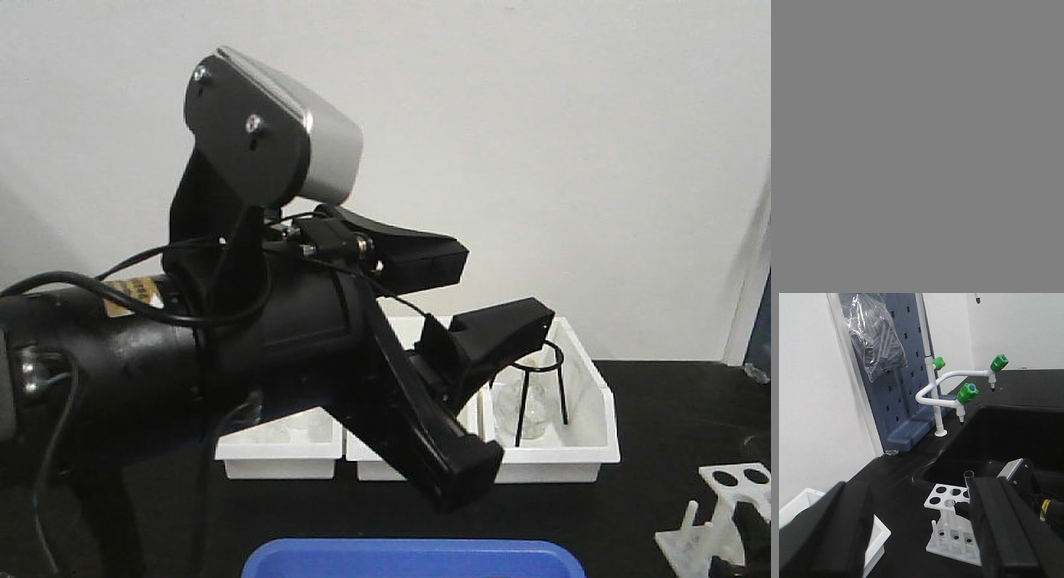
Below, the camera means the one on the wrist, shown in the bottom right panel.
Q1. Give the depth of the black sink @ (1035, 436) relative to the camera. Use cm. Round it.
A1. 106cm

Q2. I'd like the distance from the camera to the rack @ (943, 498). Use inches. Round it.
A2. 22in

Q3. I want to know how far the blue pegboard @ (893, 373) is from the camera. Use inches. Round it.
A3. 37in

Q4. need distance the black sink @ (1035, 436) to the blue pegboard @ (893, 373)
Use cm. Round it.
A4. 55cm

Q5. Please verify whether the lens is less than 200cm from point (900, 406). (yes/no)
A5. yes

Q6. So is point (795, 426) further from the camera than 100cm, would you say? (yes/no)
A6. no

